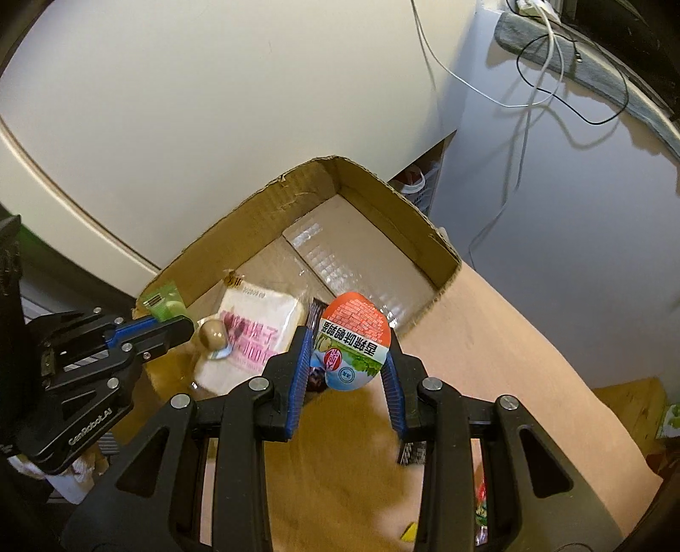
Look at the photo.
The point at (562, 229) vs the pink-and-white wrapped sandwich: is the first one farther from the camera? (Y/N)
Y

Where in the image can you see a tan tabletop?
(489, 340)

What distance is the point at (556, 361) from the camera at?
18.4 cm

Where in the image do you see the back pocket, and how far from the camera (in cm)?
back pocket not found

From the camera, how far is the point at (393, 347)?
10.1 cm

